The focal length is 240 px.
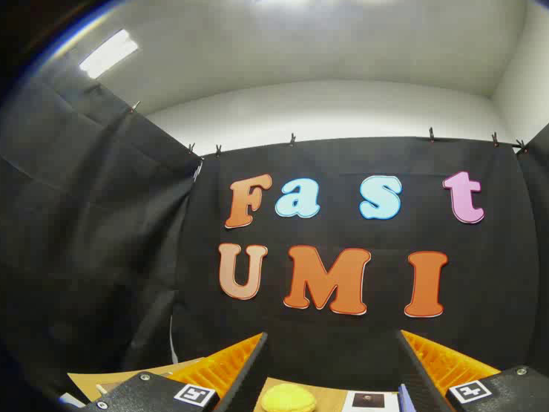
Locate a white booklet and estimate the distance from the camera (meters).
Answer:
[370, 409], 0.429 meters

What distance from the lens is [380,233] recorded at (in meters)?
0.948

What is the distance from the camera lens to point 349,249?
38.42 inches

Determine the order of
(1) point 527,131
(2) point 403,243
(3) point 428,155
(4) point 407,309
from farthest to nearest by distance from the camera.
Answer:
(1) point 527,131
(3) point 428,155
(2) point 403,243
(4) point 407,309

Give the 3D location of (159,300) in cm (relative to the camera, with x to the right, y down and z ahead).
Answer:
(-68.4, 56.2, 117.8)

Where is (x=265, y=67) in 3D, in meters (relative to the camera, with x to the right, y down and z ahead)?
(-0.210, -1.767, 2.305)

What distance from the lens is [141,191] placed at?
1.246m

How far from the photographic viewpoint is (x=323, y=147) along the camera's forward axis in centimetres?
133.0

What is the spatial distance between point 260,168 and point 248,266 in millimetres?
660

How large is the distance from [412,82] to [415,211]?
6.786ft

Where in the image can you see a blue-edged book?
(407, 405)

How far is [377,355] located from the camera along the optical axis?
0.709 metres

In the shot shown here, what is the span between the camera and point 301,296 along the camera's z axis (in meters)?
0.973

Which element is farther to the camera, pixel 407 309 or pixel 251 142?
pixel 251 142

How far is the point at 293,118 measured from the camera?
2091 mm

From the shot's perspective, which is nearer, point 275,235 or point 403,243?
point 403,243

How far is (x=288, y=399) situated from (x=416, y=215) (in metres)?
0.938

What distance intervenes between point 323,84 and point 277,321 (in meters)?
2.505

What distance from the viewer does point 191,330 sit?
114.5cm
